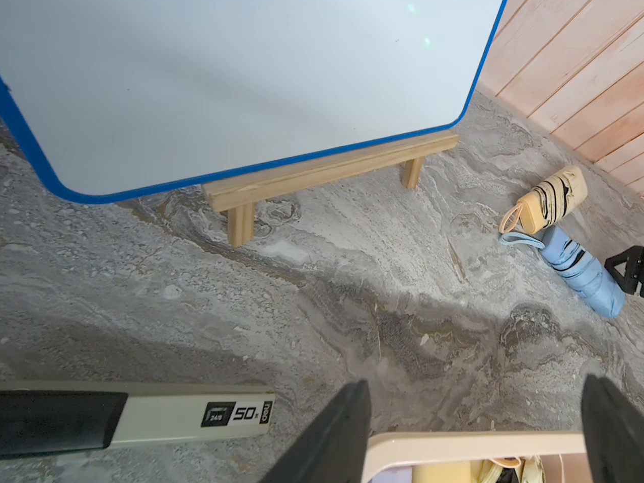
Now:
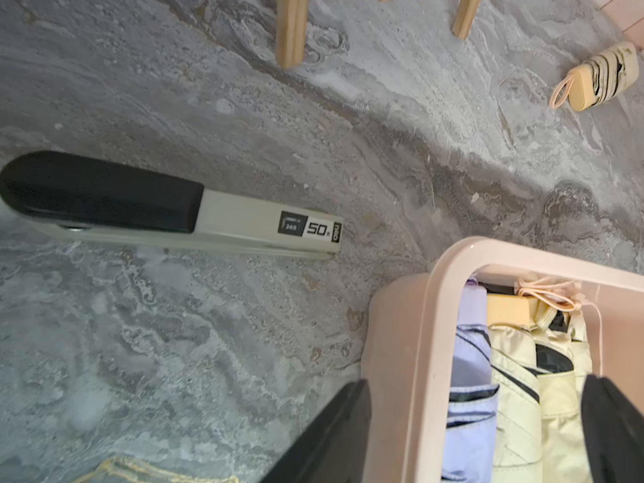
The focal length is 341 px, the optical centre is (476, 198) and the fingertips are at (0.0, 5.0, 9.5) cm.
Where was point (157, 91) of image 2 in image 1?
[107, 290]
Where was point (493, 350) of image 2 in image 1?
out of view
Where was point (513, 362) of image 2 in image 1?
out of view
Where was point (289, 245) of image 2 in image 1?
[214, 434]
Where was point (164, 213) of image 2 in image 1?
[80, 434]
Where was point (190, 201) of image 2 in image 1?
[110, 415]
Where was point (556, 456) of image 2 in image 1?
out of view
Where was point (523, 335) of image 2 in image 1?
out of view
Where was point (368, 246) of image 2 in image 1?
[307, 412]
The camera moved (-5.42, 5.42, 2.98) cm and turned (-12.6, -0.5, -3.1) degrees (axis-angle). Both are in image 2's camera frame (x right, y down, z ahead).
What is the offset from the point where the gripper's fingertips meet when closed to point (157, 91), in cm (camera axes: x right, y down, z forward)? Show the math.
Match in image 1: (107, 290)
Lens distortion: small, but non-square pixels can throw off triangulation
Estimated depth ≈ 21.0 cm
Right of the camera ≈ -19.7 cm
Down from the camera ≈ -6.2 cm
From the fingertips = (right, down, depth) − fingertips = (-19.7, -6.2, 21.0) − (0.0, 5.0, 9.5) = (-19.7, -11.2, 11.5) cm
Between the fingers? no
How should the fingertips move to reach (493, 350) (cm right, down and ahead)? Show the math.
Match in image 1: out of view, so can't triangulate
Estimated depth ≈ 24.3 cm
Right of the camera ≈ 1.2 cm
Down from the camera ≈ 10.1 cm
From the fingertips = (right, down, depth) − fingertips = (1.2, 10.1, 24.3) − (0.0, 5.0, 9.5) = (1.2, 5.1, 14.8) cm
Between the fingers? no
